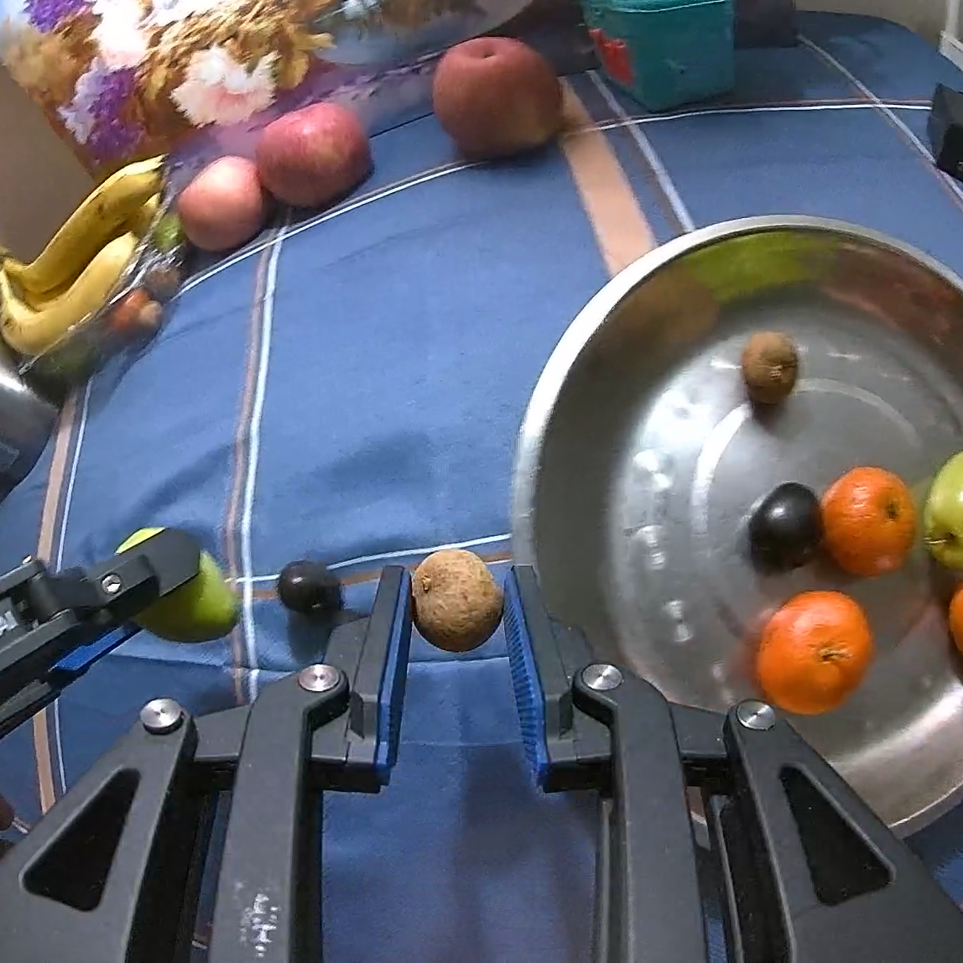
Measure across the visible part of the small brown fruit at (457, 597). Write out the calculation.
Physical size ~ 2.7 cm
Endpoints: (455, 548), (460, 653)
Apparent size = sqrt((460 - 455)**2 + (653 - 548)**2) = 105 px
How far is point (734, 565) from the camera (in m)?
0.161
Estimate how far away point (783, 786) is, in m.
0.048
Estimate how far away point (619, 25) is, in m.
0.207
